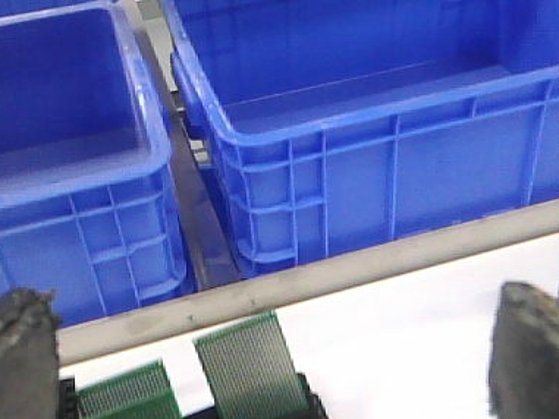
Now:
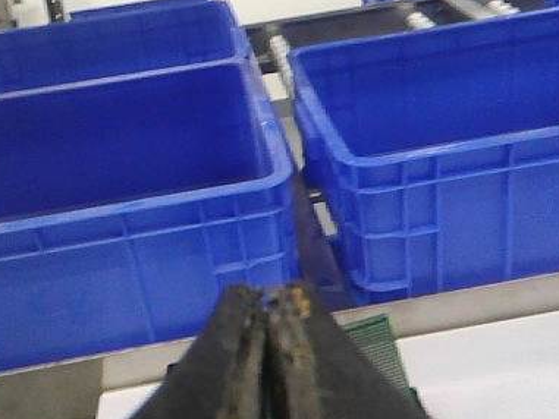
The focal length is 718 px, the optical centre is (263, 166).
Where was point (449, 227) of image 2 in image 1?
[336, 195]
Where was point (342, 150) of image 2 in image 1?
[224, 125]
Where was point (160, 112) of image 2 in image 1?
[22, 63]
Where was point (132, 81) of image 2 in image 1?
out of view
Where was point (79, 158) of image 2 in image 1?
out of view
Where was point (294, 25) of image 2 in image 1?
out of view
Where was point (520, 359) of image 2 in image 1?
[404, 323]
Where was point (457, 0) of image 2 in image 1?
out of view
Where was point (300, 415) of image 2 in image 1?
on the gripper
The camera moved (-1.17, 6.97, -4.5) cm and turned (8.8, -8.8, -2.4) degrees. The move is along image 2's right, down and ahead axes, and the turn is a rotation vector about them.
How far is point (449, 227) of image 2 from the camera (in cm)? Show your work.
In image 1: (336, 195)
Lens distortion: small
With the camera's turn undone = (336, 195) rotated by (-8.8, 8.8, 2.4) degrees = (449, 315)
Disparity in y = 315 − 227 = 88 px
Pixels from centre = 315 − 166 = 149 px
Depth = (focal length × move down − pixels from centre × move ahead) ÷ disparity = (718 × 6.97 − 149 × (-4.5)) ÷ 88 = (5004.46 − (-670.5)) ÷ 88 = 5674.96 ÷ 88 = 64.5 cm
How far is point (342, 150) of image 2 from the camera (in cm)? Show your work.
In image 1: (224, 125)
Lens distortion: small
With the camera's turn undone = (224, 125) rotated by (-8.8, 8.8, 2.4) degrees = (334, 236)
Disparity in y = 236 − 150 = 86 px
Pixels from centre = 236 − 166 = 70 px
Depth = (focal length × move down − pixels from centre × move ahead) ÷ disparity = (718 × 6.97 − 70 × (-4.5)) ÷ 86 = (5004.46 − (-315)) ÷ 86 = 5319.46 ÷ 86 = 61.9 cm
